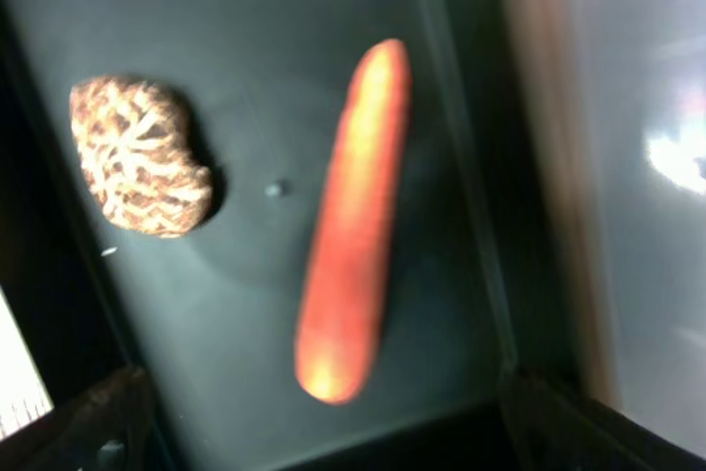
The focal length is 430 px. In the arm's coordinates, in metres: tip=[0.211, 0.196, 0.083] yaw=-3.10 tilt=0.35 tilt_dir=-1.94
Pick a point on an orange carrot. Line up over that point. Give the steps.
Orange carrot: pixel (341, 313)
Where the gripper would land: (295, 285)
Error right in the picture ≈ 0.019 m
Error up in the picture ≈ -0.010 m
Picture right, in the arm's axes = (cos(yaw), sin(yaw)) = (cos(-3.10), sin(-3.10)) = (-0.999, -0.042)
Picture up, in the arm's axes = (-sin(yaw), cos(yaw)) = (0.042, -0.999)
Move = error right · picture right + error up · picture up = 0.019 · (-0.999, -0.042) + (-0.010) · (0.042, -0.999) = (-0.019, 0.009) m
Target = tip + move = (0.211, 0.196) + (-0.019, 0.009) = (0.192, 0.205) m
Length of the move = √((-0.019)² + 0.009²) = 0.021 m
Lined up already (within 0.02 m)? 0.021 ≥ 0.02, so no
